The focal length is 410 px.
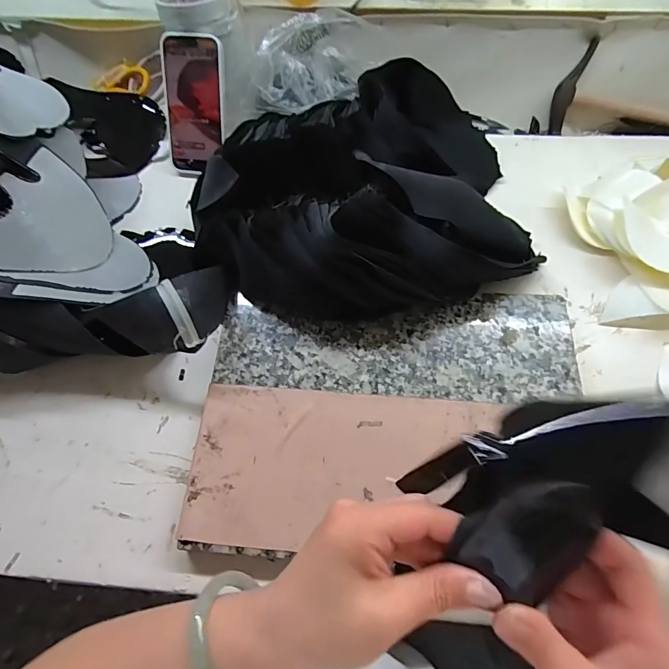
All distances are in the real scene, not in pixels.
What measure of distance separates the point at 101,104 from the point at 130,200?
0.583 ft

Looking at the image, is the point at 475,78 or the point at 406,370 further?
the point at 475,78

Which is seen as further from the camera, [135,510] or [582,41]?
[582,41]

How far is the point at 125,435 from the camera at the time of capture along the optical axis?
0.437 meters

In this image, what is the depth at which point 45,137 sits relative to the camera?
48.1 centimetres

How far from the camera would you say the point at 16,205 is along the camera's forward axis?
408mm

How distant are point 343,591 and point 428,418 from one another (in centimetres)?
22.0

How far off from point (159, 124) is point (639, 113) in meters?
0.713

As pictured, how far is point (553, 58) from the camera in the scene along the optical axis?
593mm

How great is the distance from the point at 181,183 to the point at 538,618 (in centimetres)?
63.2

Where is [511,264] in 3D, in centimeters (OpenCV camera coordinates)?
(18.7, -7.4, 43.4)

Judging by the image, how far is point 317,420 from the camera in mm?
406

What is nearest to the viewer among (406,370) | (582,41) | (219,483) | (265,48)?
(219,483)

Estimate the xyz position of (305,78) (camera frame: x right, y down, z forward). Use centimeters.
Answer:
(-4.1, -35.8, 57.4)

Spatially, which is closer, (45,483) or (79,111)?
(45,483)

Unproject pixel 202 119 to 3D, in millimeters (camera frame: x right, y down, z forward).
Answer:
(-179, -292, 557)

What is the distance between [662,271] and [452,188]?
9.81 inches

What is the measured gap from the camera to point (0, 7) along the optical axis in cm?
78.8

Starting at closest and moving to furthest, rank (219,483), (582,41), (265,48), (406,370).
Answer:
(219,483) → (406,370) → (265,48) → (582,41)

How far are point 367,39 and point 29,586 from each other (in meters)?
1.342

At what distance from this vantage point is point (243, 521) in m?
0.370

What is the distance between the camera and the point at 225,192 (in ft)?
1.447

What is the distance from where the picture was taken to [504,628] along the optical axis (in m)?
0.206
